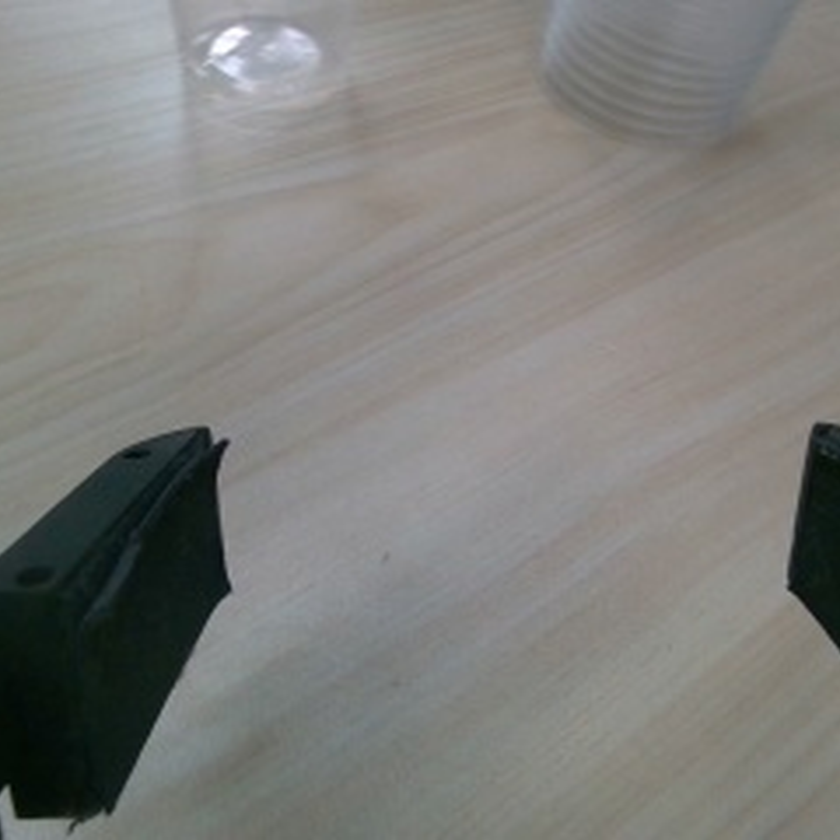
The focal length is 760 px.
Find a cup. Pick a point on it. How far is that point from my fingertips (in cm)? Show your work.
Where the fingertips would meet: at (499, 470), depth: about 11.4 cm
Cup: at (652, 61), depth: about 21.6 cm
Ahead = object depth - fingertip depth = 21.6 - 11.4 = 10.2 cm
Right of the fingertips: about 5.3 cm
Down from the fingertips: about -11.0 cm
Straight-line distance = sqrt(ahead^2 + right^2 + down^2) = sqrt(10.2^2 + 5.3^2 + (-11.0)^2) = 15.9 cm
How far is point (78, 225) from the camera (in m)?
0.184
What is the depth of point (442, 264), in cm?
19.6
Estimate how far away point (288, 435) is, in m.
0.163
